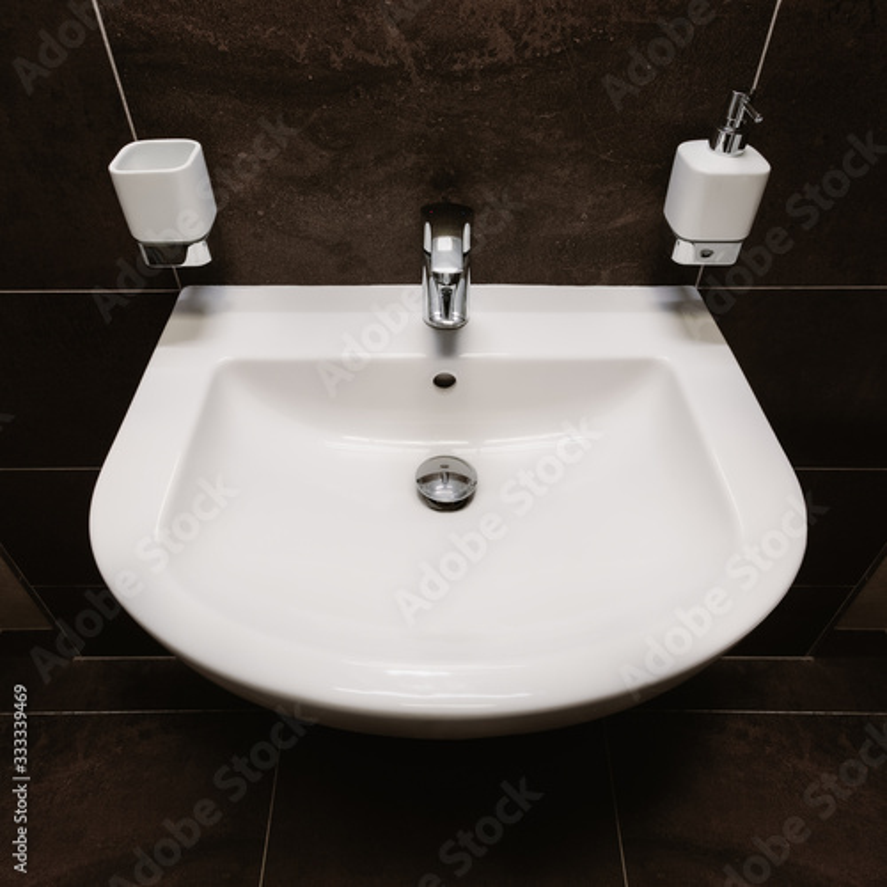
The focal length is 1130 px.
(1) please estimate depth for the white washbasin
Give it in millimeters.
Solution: Approximately 1014mm
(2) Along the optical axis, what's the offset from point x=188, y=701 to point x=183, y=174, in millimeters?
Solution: Approximately -558mm
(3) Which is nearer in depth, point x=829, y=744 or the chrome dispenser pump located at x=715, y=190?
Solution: The chrome dispenser pump located at x=715, y=190
